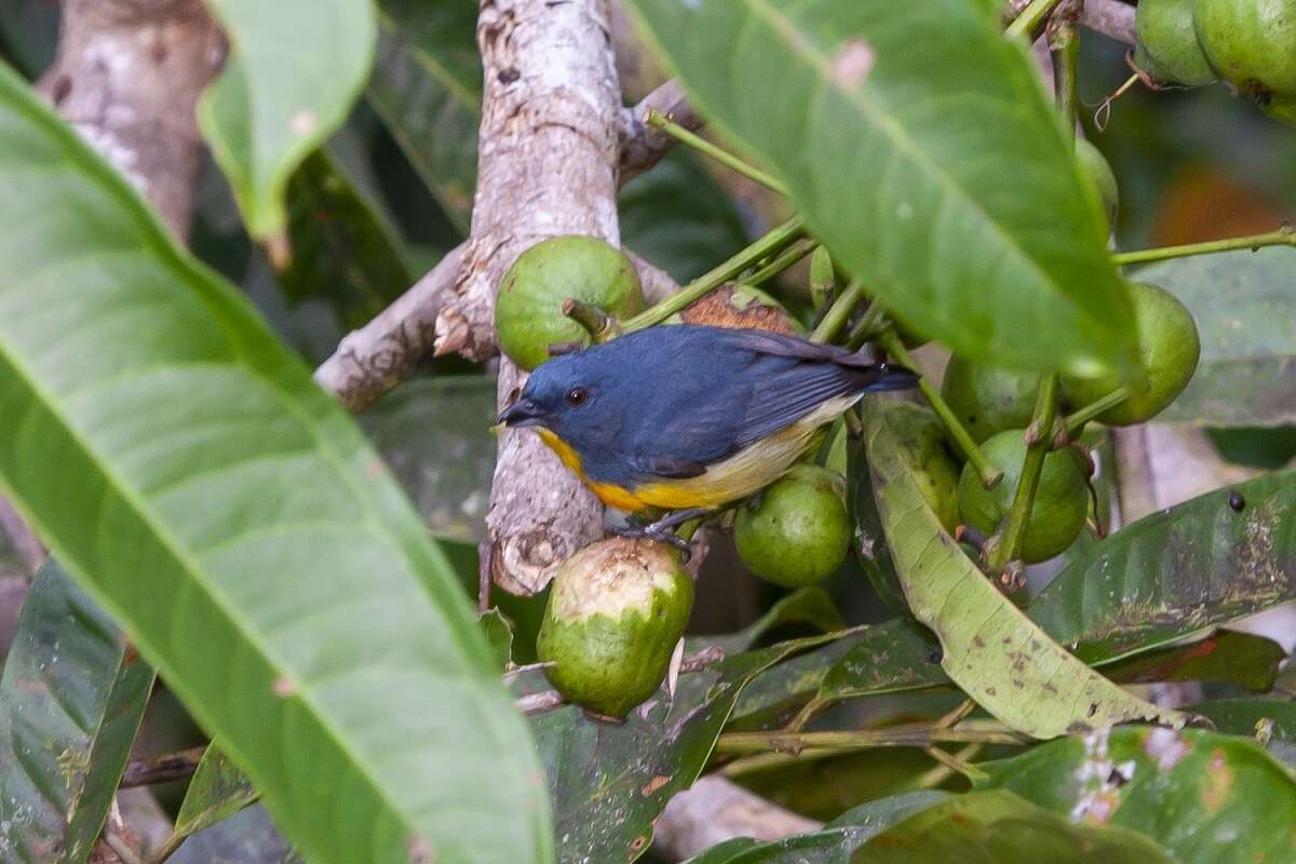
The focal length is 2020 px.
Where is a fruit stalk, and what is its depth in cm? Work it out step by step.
Location: (1026, 481)
Opposite edges: (996, 571), (1055, 375)
Size in pixels = sqrt((1055 - 996)**2 + (571 - 375)**2) = 205 px
Real size ~ 4.0 cm
Depth = focal length * real size / size in pixels = 2020 * 4.0 / 205 = 39.4 cm
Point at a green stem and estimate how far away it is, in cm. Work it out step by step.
Location: (868, 739)
Opposite edges: (715, 744), (1024, 736)
Size in pixels = sqrt((1024 - 715)**2 + (744 - 736)**2) = 309 px
Real size ~ 6.6 cm
Depth = focal length * real size / size in pixels = 2020 * 6.6 / 309 = 43.1 cm
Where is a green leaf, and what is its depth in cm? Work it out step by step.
Location: (986, 617)
Opposite edges: (864, 430), (1088, 726)
Size in pixels = sqrt((1088 - 864)**2 + (726 - 430)**2) = 371 px
Real size ~ 7.1 cm
Depth = focal length * real size / size in pixels = 2020 * 7.1 / 371 = 38.7 cm
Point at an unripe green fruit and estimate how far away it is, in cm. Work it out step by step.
Location: (615, 623)
Opposite edges: (581, 705), (649, 540)
Size in pixels = sqrt((649 - 581)**2 + (705 - 540)**2) = 178 px
Real size ~ 3.3 cm
Depth = focal length * real size / size in pixels = 2020 * 3.3 / 178 = 37.4 cm
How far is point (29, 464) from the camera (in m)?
0.266
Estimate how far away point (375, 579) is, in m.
0.264
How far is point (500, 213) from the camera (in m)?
0.479
